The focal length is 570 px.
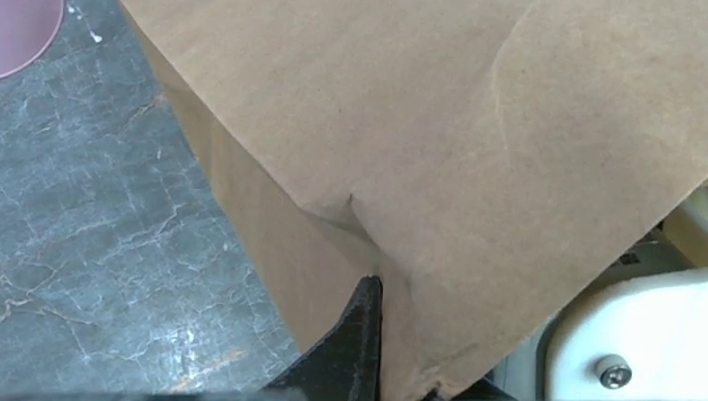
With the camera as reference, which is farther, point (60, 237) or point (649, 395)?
point (60, 237)

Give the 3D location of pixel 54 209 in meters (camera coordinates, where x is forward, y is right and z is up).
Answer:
(0.349, -0.178, -0.005)

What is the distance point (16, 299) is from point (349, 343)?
308 millimetres

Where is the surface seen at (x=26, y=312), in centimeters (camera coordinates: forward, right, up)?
(33.5, -18.8, -6.5)

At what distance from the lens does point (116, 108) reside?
365mm

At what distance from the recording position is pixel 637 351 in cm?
9.3

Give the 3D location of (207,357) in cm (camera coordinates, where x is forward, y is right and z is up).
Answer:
(34.2, -8.7, -9.4)

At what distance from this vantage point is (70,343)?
1.098ft

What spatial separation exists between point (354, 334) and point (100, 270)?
28.5 cm

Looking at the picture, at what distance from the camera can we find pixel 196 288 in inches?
13.76

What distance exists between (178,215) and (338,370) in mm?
291

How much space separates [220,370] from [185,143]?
0.142 metres

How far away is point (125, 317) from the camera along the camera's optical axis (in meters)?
0.341

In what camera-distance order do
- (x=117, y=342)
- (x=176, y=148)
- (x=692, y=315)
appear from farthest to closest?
(x=176, y=148)
(x=117, y=342)
(x=692, y=315)

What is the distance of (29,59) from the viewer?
36.2 centimetres

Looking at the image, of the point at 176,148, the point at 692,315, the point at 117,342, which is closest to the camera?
the point at 692,315

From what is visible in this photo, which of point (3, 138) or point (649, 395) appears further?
point (3, 138)

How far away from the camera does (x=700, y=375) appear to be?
0.311 ft

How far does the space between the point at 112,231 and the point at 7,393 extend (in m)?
0.106

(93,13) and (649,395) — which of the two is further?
(93,13)

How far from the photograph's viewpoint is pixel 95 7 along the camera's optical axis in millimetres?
377

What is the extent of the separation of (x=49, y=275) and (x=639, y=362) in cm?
33.6

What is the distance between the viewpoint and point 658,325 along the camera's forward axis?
0.303 feet
